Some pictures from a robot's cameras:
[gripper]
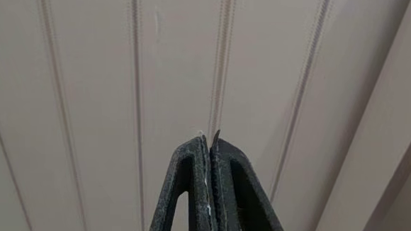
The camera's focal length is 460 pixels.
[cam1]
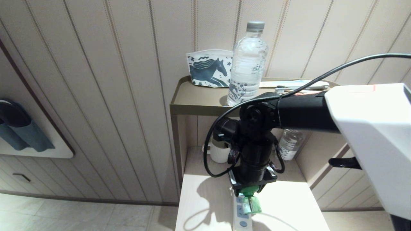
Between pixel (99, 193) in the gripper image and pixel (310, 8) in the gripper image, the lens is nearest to pixel (310, 8) in the gripper image.
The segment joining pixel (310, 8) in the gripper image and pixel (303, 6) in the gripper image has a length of 9 mm.
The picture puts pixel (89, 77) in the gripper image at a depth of 666 mm.
